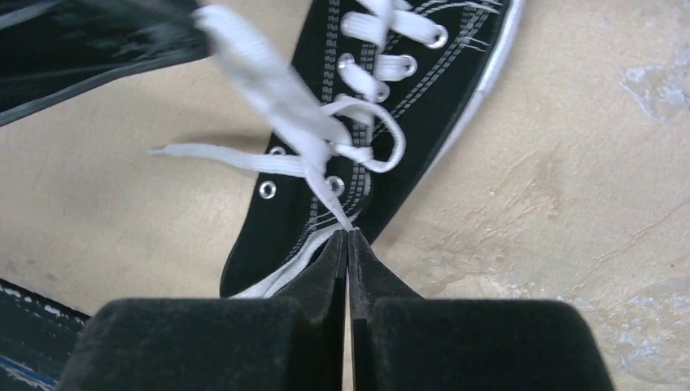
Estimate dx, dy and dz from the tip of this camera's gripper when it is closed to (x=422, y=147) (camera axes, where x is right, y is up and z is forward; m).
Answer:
(0.034, 0.040, 0.012)

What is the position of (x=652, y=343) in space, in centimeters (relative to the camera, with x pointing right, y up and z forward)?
(15.9, -7.5, 18.5)

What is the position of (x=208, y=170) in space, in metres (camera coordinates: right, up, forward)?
(-0.087, 0.019, 0.214)

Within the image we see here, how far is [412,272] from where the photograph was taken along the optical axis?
20.2cm

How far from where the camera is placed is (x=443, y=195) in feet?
0.625

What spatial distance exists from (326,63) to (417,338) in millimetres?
144

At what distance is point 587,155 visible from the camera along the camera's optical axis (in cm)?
17.3

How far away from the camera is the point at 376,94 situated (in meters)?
0.145

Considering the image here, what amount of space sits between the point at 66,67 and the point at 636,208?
0.776 feet

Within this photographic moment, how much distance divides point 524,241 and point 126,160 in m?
0.243

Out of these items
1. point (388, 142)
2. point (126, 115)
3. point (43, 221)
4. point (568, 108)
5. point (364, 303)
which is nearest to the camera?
point (364, 303)

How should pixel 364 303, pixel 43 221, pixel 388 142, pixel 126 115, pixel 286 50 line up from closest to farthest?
pixel 364 303 < pixel 388 142 < pixel 286 50 < pixel 126 115 < pixel 43 221

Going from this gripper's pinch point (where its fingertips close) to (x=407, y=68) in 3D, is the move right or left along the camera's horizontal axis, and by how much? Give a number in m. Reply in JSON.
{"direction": "right", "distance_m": 0.026}

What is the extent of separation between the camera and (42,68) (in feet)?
0.309

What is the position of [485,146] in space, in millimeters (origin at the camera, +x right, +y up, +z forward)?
(69, 28, 182)

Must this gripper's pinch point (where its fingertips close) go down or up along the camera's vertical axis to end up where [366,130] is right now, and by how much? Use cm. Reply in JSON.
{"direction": "up", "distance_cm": 4.4}

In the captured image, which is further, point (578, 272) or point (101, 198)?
point (101, 198)

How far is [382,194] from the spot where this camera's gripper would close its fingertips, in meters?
0.030

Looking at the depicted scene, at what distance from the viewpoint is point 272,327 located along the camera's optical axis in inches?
1.30

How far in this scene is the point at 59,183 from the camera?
23.7 centimetres

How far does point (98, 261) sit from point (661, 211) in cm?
33.9

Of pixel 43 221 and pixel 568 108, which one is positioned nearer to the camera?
pixel 568 108

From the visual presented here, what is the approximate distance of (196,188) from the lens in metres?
0.218

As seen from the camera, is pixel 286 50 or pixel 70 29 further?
pixel 286 50

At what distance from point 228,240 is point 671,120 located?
0.795 ft

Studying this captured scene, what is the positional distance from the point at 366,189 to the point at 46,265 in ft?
0.840

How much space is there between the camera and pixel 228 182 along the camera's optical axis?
21.3cm
